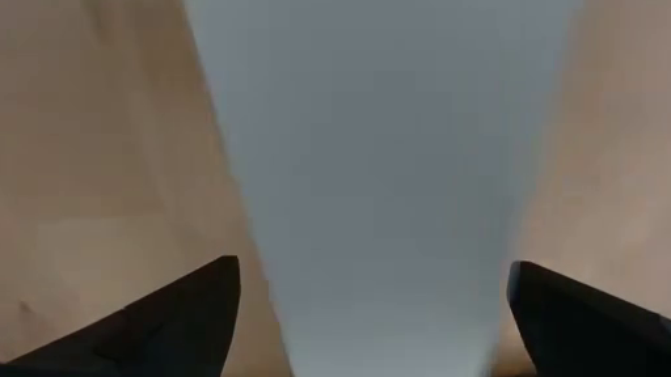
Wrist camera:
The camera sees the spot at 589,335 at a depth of 76 mm.
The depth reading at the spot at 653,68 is 112 mm.
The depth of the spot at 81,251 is 127 mm.
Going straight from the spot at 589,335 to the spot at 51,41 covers 126 mm.
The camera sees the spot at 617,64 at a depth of 111 mm.
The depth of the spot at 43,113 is 103 mm.
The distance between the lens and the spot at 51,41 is 95 mm.
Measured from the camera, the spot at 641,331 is 67 mm away.
